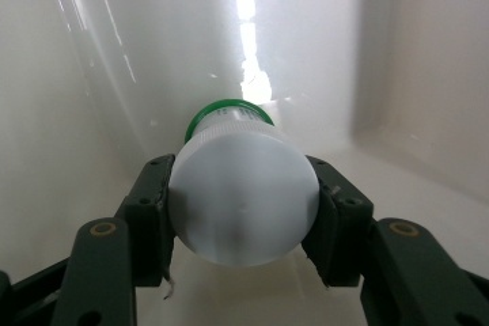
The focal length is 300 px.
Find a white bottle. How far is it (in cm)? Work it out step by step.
Location: (245, 189)
Endpoints: (180, 239), (289, 141)
Apparent span = sqrt((289 - 180)^2 + (239 - 141)^2) = 147 px
Real span ≈ 4.1 cm
Distance from the camera = focal length * real span / apparent span = 300 * 4.1 / 147 = 8.4 cm
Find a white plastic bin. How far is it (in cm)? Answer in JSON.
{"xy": [344, 65], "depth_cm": 15.0}
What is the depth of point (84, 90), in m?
0.142
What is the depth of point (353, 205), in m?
0.073
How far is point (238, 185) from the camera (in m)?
0.081
